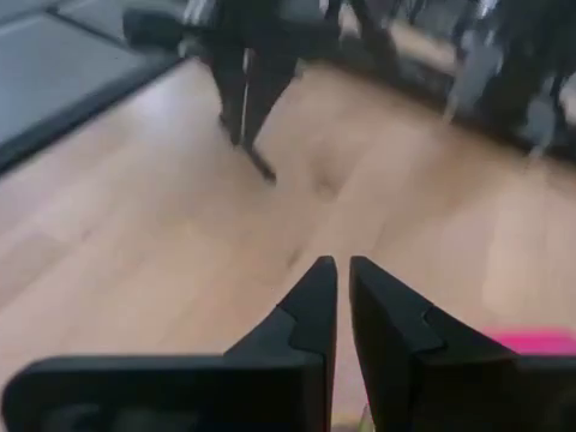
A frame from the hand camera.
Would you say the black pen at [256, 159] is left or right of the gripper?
Relative to the gripper, the black pen at [256, 159] is on the left.
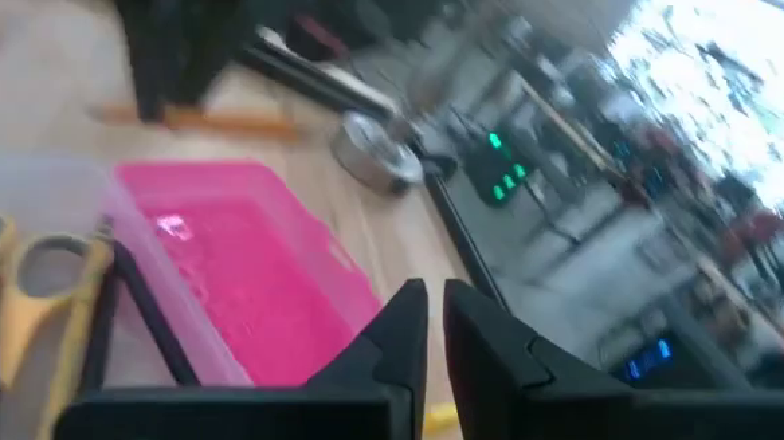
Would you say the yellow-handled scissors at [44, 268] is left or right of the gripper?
Relative to the gripper, the yellow-handled scissors at [44, 268] is on the left.
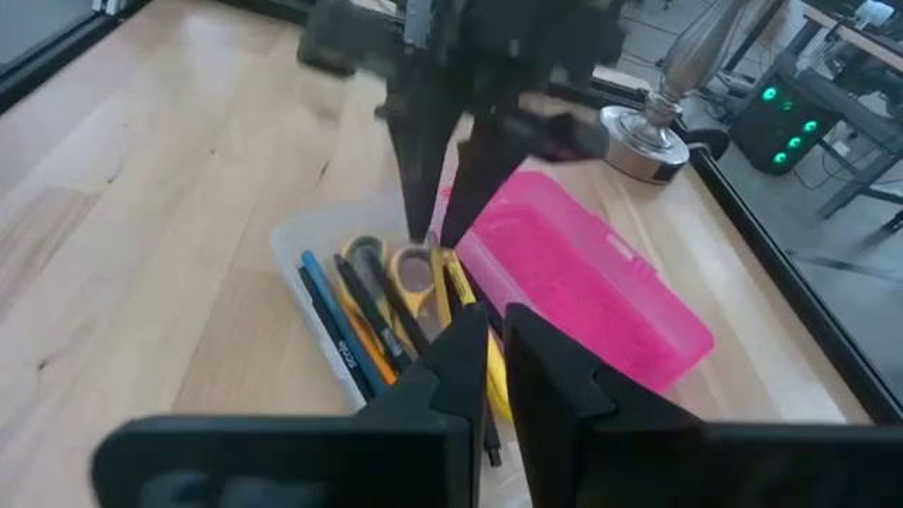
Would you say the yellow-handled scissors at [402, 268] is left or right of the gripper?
Relative to the gripper, the yellow-handled scissors at [402, 268] is on the left.
